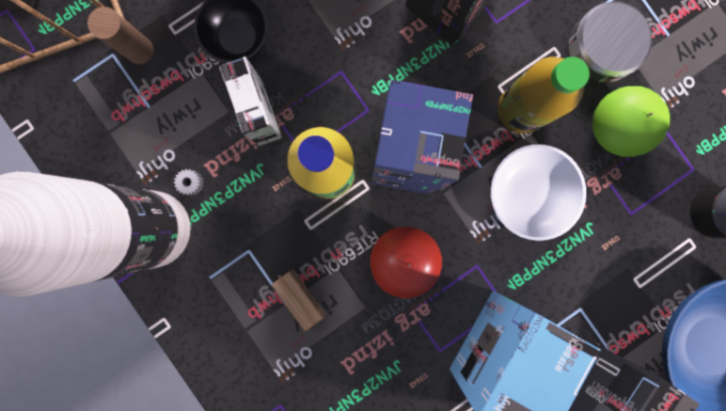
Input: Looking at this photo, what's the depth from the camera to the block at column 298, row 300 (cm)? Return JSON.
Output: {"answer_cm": 57.5}
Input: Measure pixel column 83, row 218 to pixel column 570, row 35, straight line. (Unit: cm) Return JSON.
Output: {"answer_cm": 54.3}
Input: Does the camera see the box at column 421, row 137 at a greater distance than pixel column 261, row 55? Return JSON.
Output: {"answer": false}
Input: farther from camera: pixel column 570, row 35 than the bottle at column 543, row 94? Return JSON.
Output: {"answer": true}
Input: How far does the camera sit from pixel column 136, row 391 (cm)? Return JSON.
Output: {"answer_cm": 143.1}
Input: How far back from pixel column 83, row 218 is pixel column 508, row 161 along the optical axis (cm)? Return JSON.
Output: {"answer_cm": 21.3}
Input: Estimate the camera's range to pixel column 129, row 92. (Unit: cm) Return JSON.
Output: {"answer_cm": 61.6}
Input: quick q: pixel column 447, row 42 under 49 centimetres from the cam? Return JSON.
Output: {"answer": false}
